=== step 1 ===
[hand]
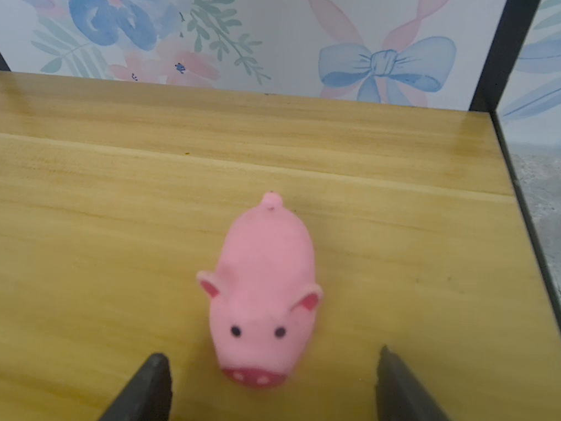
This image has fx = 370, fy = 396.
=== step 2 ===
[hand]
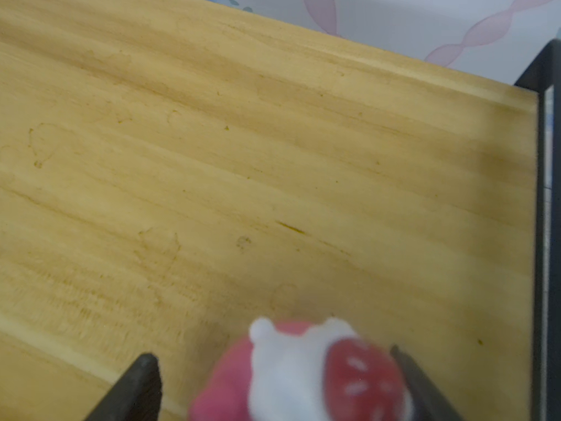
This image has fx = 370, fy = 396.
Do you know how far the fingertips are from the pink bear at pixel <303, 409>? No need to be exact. 26 mm
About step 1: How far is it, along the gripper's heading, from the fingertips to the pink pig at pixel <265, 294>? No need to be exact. 9 mm
